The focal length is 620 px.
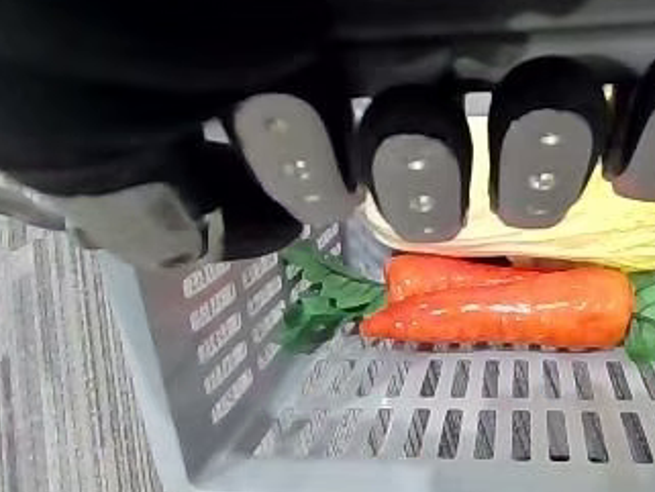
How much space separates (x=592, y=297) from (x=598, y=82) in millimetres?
287

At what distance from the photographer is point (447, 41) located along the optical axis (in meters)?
0.075

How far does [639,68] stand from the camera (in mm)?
74

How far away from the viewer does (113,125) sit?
69 mm

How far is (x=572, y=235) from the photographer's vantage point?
344 millimetres

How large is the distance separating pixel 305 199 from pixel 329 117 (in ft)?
0.055

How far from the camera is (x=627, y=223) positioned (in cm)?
33.6

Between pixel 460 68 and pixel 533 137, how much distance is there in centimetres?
1.3

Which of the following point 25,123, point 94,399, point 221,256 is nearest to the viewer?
point 25,123

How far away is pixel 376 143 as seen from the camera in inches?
3.21

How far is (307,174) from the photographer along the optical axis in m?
0.090

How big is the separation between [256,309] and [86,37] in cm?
28.5

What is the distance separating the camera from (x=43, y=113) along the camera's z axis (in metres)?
0.066

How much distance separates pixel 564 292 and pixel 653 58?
0.289m

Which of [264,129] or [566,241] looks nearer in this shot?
[264,129]

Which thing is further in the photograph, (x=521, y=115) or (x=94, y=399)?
(x=94, y=399)

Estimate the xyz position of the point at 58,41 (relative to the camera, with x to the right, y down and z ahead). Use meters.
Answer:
(-0.024, -0.018, 0.059)

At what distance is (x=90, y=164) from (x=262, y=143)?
21 mm

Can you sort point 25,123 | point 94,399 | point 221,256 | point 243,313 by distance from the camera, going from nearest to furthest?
point 25,123, point 221,256, point 243,313, point 94,399

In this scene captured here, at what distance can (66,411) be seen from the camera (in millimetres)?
753

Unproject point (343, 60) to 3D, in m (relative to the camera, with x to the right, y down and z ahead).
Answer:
(0.002, -0.024, 0.080)

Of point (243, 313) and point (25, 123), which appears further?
point (243, 313)

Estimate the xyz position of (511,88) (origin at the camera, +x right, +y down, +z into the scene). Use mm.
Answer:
(24, -20, 77)
